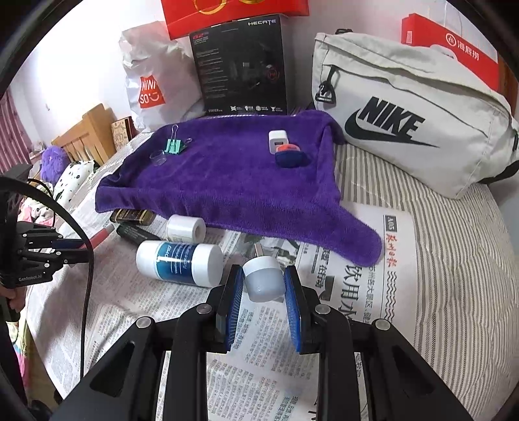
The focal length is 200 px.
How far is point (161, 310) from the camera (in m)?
0.147
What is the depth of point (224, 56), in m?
0.311
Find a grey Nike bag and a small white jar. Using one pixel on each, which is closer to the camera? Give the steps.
Grey Nike bag: at (405, 120), depth: about 18.7 cm
Small white jar: at (263, 279), depth: about 10.7 cm
Compare the depths: 10.7 < 18.7
Answer: small white jar
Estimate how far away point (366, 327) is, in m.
0.068
